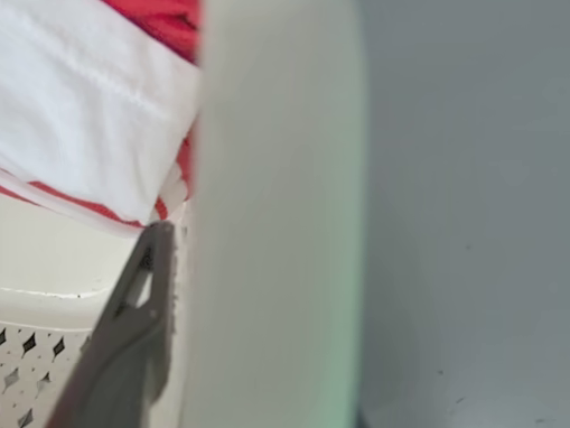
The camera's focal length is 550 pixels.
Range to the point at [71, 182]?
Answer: 165 mm
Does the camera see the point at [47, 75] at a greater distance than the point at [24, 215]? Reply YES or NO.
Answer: NO
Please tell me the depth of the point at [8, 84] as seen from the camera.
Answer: 153 mm
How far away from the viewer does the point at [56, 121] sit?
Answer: 157 mm
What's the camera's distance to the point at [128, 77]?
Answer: 155 mm
